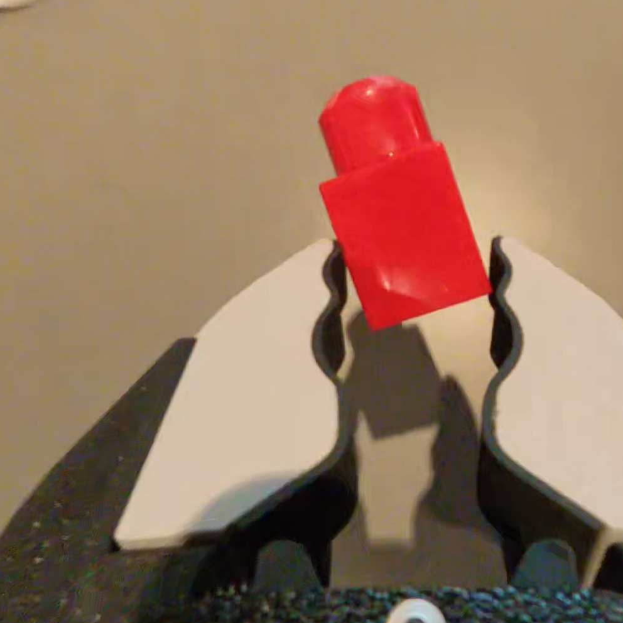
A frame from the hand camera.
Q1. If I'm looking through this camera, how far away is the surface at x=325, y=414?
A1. 8.0 cm

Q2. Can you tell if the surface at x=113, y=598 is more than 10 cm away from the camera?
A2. No

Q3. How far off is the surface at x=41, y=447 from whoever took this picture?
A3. 27.7 cm

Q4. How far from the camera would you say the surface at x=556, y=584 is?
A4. 5.3 cm

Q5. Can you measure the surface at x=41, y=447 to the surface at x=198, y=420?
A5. 22.4 cm

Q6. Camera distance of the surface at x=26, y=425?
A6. 28.1 cm

